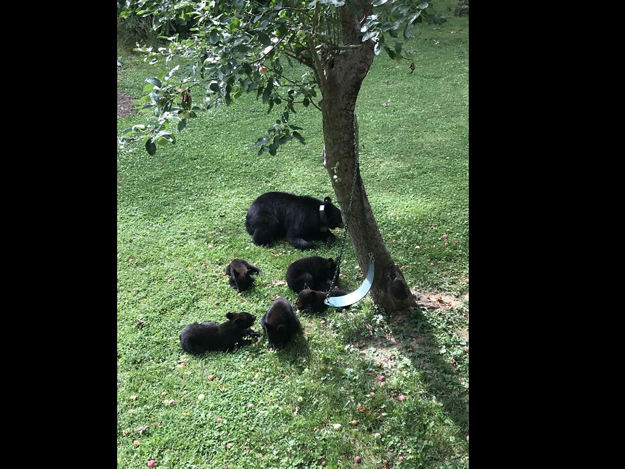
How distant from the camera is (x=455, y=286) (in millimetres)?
6122

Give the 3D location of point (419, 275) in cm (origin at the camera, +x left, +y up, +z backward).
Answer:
(-122, -47, -634)

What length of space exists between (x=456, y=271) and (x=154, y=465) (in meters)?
3.90

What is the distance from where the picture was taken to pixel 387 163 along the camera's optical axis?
983cm

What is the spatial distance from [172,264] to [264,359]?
2.44m

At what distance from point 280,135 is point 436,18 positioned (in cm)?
175

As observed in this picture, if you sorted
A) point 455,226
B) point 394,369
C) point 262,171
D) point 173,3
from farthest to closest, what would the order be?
point 262,171 → point 455,226 → point 394,369 → point 173,3

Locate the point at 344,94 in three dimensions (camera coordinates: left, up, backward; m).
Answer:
(-0.27, 1.19, -4.68)

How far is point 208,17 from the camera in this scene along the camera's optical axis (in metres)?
4.12

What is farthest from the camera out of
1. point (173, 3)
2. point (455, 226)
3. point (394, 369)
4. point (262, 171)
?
point (262, 171)

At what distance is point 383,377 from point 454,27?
16795 millimetres

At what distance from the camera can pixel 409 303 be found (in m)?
5.60

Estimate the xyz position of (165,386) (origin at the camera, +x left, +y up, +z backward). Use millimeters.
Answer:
(1347, -1395, -5002)

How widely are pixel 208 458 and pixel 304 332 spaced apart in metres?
1.71

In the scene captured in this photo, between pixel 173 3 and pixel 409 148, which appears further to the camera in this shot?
pixel 409 148

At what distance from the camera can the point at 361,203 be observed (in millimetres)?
5125

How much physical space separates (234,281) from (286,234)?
137 cm

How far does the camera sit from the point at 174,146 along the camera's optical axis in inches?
450

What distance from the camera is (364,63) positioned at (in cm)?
456

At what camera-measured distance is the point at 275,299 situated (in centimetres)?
569

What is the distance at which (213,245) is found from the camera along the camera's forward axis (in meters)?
7.54

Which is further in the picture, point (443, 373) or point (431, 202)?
point (431, 202)

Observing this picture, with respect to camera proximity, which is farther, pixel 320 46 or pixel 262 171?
pixel 262 171
